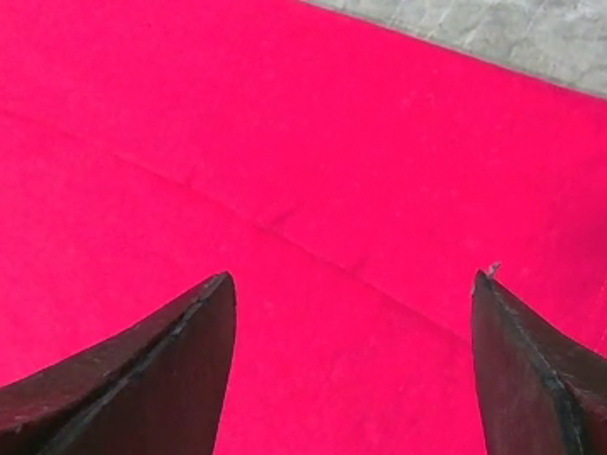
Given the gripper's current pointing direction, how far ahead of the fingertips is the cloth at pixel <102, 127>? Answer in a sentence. That'd be 0.156 meters.
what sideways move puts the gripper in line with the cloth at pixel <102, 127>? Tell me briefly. 0.129 meters left.
